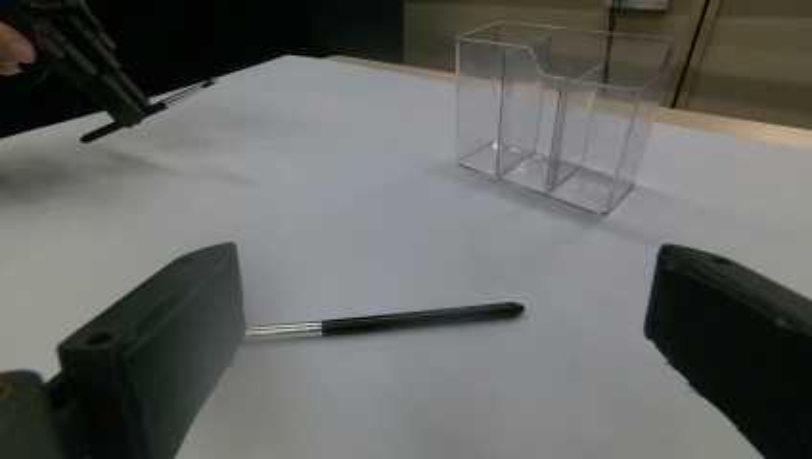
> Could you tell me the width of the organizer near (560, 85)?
Approximately 13.1cm
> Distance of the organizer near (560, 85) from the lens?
Approximately 25.1cm
